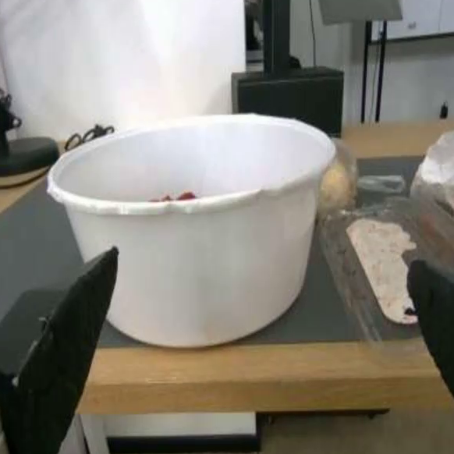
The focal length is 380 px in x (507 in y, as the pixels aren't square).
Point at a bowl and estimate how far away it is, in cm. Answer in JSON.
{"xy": [193, 225], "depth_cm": 23.3}
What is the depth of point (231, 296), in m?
0.265
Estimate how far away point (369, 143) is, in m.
0.675
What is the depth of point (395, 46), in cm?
265.8
